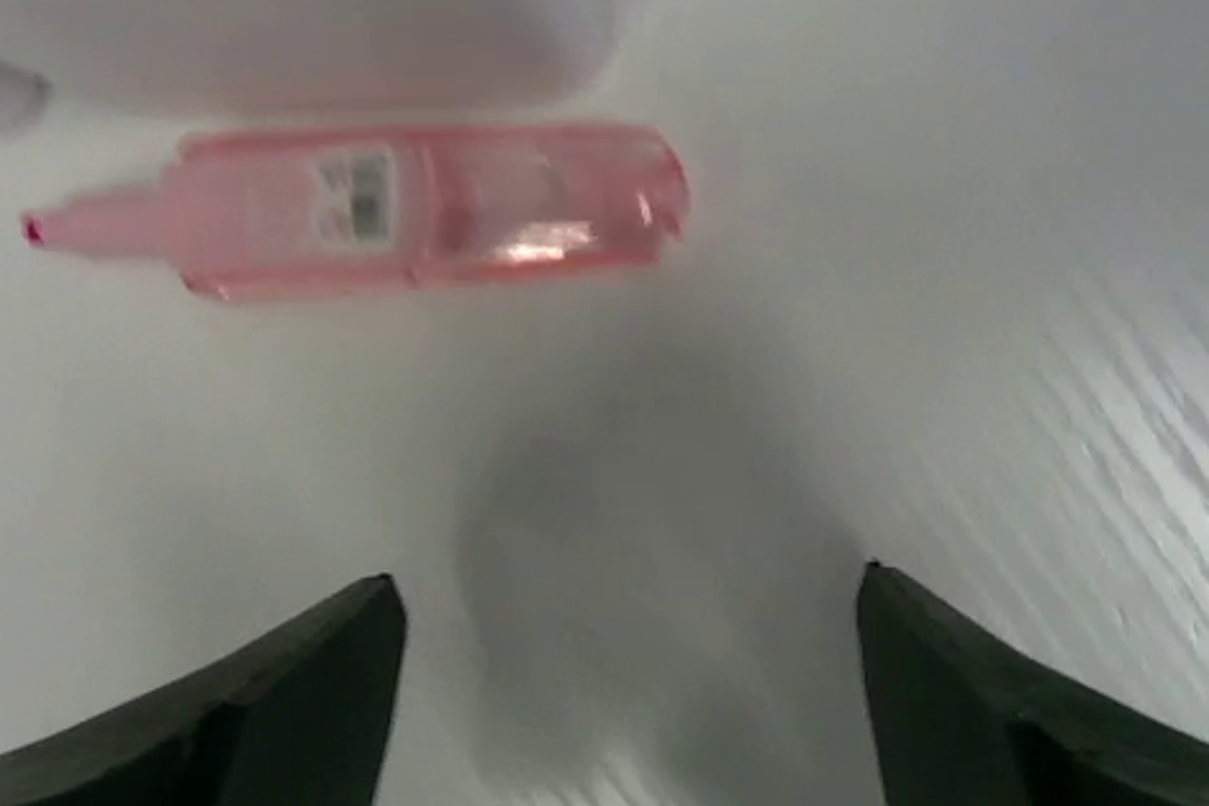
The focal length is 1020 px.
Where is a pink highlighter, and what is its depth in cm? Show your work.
Pixel: (286, 211)
Edges: (353, 128), (357, 287)
Size in the image = sqrt((357 - 353)**2 + (287 - 128)**2) = 159 px
Actual size ~ 2.6 cm
Distance = focal length * actual size / size in the image = 1020 * 2.6 / 159 = 16.7 cm
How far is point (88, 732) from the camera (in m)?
0.089
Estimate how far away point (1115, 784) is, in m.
0.072
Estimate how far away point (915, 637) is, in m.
0.120
